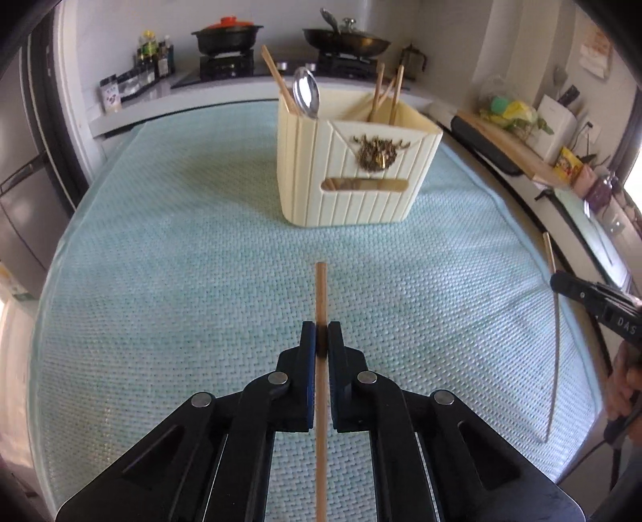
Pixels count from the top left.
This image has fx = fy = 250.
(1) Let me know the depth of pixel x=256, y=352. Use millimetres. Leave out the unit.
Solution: 189
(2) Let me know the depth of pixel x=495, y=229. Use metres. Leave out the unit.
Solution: 0.332
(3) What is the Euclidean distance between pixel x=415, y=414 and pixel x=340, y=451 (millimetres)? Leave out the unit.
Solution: 123
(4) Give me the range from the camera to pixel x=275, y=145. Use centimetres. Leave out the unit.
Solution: 38.8
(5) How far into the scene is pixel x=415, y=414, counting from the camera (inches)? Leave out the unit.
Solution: 2.6
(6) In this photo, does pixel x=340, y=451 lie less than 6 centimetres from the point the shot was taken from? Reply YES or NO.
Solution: NO
